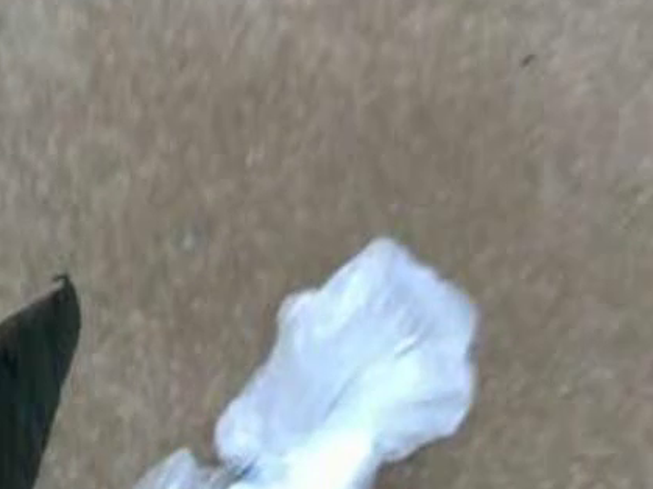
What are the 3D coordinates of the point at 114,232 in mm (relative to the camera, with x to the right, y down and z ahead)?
(-89, -4, 317)

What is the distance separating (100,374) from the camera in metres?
0.300

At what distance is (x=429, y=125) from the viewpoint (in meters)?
0.301

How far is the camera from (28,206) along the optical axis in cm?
33.1

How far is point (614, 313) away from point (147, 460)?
0.582 ft

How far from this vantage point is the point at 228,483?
23.4 centimetres

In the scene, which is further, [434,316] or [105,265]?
[105,265]

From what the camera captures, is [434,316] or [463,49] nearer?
[434,316]

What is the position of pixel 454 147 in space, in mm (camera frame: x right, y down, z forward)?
(50, -28, 297)

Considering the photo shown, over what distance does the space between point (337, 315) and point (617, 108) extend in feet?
0.428

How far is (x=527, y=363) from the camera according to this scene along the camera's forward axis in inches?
10.56

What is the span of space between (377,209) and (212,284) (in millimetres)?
69

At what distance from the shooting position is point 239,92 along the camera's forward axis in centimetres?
32.3

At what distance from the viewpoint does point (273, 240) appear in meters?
0.301

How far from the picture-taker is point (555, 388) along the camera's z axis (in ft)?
0.865

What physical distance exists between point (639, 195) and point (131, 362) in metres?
0.199

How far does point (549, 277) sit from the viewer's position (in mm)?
275

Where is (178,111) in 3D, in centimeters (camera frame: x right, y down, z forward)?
(-6.3, -4.3, 32.7)

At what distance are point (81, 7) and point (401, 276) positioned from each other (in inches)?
7.90

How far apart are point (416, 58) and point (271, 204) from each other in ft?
0.242
